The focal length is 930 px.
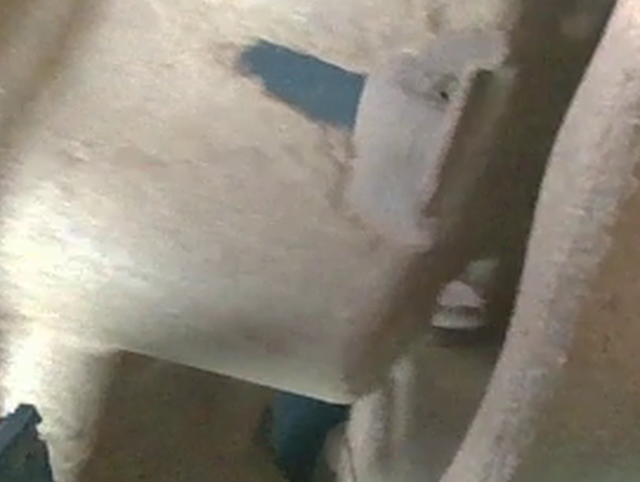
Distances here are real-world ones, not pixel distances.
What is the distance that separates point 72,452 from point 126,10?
5.2cm

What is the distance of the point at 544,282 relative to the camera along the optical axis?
7.2 cm

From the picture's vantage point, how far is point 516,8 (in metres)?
0.073

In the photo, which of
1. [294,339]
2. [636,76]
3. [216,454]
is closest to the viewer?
[636,76]

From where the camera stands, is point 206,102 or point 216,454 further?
point 216,454

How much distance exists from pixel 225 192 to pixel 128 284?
0.013 m

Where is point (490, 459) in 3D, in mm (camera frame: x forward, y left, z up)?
(78, -14, -18)

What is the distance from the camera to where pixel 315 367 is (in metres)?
0.089

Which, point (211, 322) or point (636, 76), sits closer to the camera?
point (636, 76)

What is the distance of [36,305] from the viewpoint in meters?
0.091

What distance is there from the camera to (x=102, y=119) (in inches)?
3.13

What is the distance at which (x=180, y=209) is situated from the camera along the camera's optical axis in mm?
82

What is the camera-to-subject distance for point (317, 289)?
84 mm

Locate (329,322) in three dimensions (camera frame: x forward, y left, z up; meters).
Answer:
(0.086, -0.001, -0.007)

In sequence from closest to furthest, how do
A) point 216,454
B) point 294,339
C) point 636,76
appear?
1. point 636,76
2. point 294,339
3. point 216,454

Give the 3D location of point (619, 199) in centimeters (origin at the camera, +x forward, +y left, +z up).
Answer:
(6.9, -2.3, 0.3)

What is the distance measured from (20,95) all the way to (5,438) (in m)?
0.033

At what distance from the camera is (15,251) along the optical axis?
85 mm

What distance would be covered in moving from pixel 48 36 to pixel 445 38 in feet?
0.109

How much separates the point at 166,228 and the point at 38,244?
12 millimetres

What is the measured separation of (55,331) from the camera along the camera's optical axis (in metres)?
0.095
